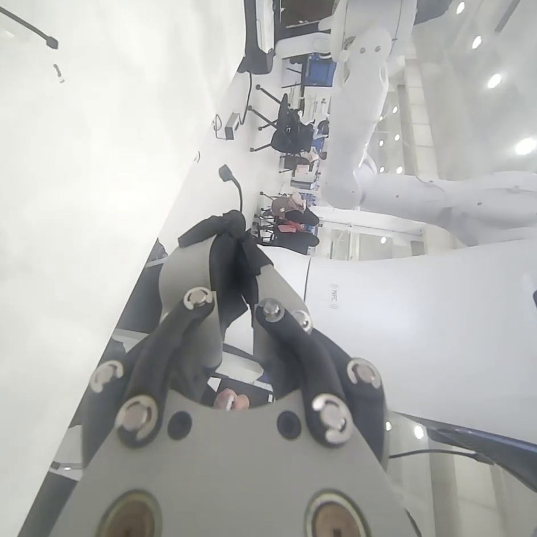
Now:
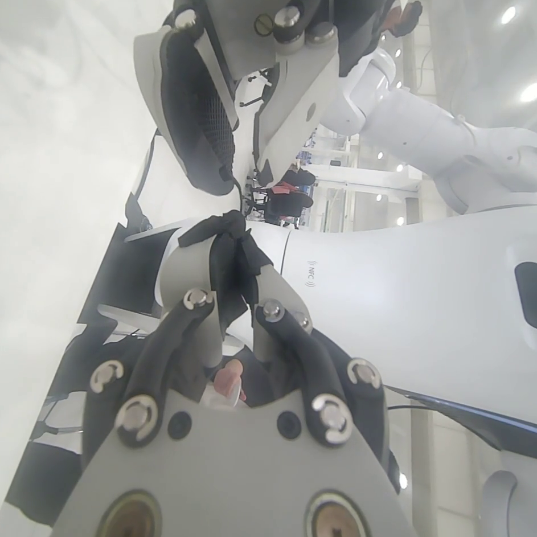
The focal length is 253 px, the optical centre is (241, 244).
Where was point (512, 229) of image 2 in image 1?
[524, 258]
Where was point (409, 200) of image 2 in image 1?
[414, 243]
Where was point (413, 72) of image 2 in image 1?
[410, 126]
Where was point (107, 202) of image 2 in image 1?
[150, 222]
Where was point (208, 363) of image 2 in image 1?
on the gripper
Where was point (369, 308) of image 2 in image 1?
[392, 332]
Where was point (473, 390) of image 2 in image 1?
[506, 419]
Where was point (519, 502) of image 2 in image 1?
out of view
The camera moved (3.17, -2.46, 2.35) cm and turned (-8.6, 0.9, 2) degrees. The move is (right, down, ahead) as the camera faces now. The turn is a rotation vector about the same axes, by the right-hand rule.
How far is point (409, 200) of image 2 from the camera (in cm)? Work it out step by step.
In image 1: (414, 243)
Lens distortion: small
Corrected for the turn = (414, 243) rotated by (8.6, -0.9, -2) degrees = (410, 199)
Shift in x = 410 - 409 = 1 px, too small to triangulate
Depth by eye ≈ 441.5 cm
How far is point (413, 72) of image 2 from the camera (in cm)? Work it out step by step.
In image 1: (410, 126)
Lens distortion: small
Corrected for the turn = (410, 126) rotated by (8.6, -0.9, -2) degrees = (414, 71)
Shift in x = 414 - 413 = 1 px, too small to triangulate
Depth by eye ≈ 469.3 cm
